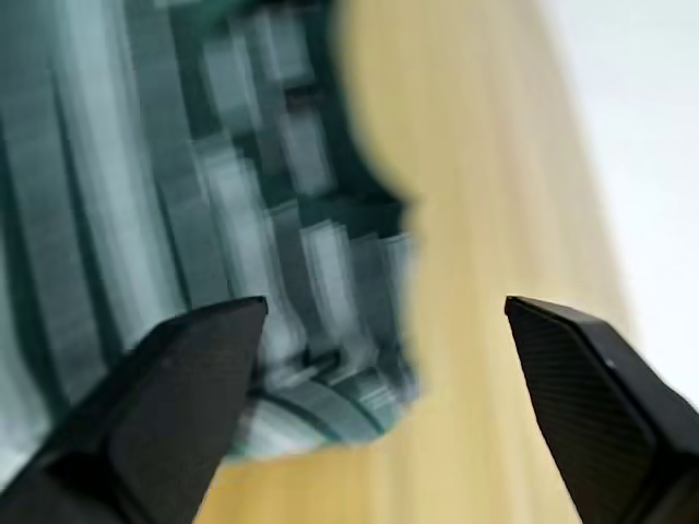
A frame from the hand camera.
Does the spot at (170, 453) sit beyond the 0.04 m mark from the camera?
Yes.
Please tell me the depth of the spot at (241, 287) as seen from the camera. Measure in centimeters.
15.3 cm.
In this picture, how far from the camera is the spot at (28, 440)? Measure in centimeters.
9.9 cm.
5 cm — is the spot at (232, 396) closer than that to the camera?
No.
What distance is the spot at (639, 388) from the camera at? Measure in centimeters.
5.5 cm.
